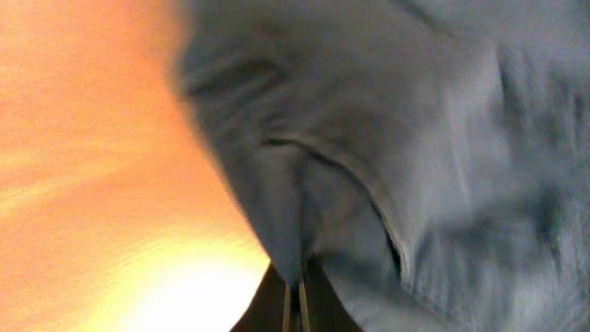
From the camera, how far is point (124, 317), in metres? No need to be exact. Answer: Approx. 0.20 metres
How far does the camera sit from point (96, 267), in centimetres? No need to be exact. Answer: Approx. 20 centimetres
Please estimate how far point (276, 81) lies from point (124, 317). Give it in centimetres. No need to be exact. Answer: Approx. 21 centimetres
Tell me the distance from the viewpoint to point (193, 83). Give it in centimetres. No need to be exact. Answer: Approx. 23 centimetres
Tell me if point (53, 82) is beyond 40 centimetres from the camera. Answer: No
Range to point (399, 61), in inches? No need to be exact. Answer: Approx. 10 inches
